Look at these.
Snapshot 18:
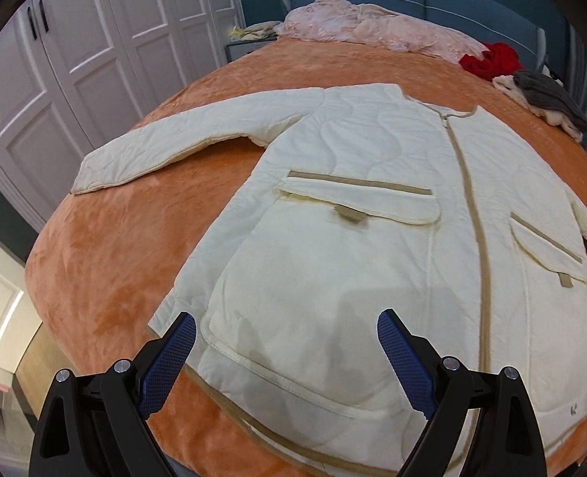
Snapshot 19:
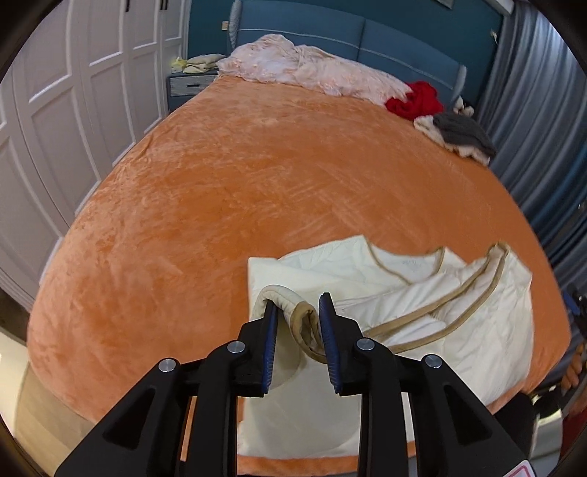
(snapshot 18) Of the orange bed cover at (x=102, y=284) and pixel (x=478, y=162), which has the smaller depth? the orange bed cover at (x=102, y=284)
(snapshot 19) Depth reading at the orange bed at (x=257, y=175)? approx. 46.6 cm
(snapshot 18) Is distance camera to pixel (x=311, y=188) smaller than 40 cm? yes
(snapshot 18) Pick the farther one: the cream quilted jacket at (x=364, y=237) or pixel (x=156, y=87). pixel (x=156, y=87)
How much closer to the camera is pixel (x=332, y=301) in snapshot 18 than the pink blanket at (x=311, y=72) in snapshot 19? 84.0 cm
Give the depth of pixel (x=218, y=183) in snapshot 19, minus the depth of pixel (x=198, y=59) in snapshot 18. -77.1 cm
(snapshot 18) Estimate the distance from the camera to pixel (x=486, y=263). approx. 17.3 cm
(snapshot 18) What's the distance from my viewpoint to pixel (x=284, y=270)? approx. 17.7 cm
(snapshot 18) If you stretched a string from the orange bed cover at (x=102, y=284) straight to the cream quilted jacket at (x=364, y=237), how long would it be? approx. 27.8 cm
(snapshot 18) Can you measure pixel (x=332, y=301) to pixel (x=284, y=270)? approx. 4.2 cm
